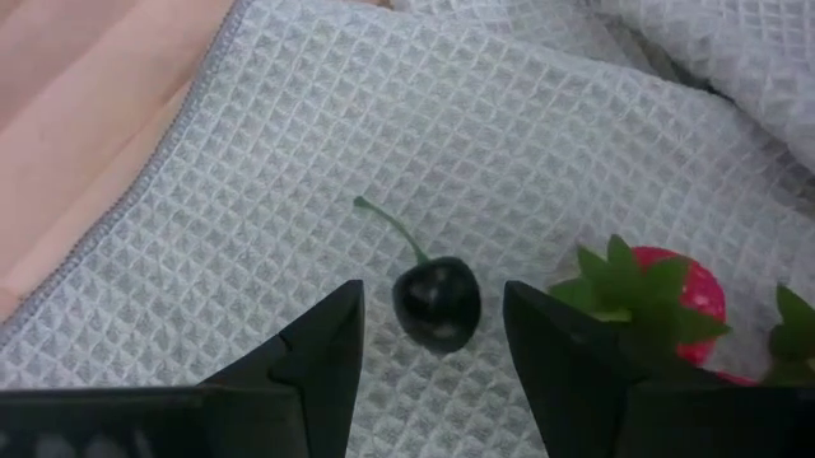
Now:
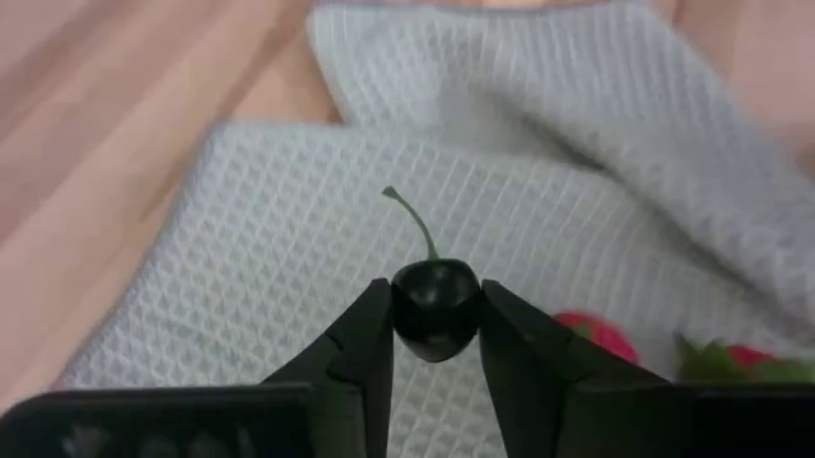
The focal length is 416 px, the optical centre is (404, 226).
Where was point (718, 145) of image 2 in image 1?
out of view
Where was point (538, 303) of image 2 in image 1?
[605, 236]
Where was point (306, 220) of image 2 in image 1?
[342, 116]
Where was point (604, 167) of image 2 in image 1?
[711, 81]
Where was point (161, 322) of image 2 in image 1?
[175, 214]
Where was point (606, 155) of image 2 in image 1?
[717, 67]
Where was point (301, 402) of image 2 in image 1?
on the gripper
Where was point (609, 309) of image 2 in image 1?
[691, 253]
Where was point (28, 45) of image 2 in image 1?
out of view
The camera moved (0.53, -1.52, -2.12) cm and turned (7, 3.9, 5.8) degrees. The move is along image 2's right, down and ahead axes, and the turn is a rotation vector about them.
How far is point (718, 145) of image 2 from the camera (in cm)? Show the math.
In image 1: out of view, so can't triangulate
Depth ≈ 17.1 cm
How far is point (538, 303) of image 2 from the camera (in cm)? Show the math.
In image 1: (605, 236)
Lens distortion: small
Without the rotation = (605, 236) rotated by (-7, -3.9, -5.8) degrees = (575, 268)
Shift in x = 575 - 538 = 37 px
Pixels from centre = 575 - 404 = 171 px
Depth = (focal length · move right - pixels from centre · move ahead) / shift = (416 · 0.53 - 171 · (-2.12)) / 37 = (220.48 - (-362.52)) / 37 = 583 / 37 = 15.8 cm
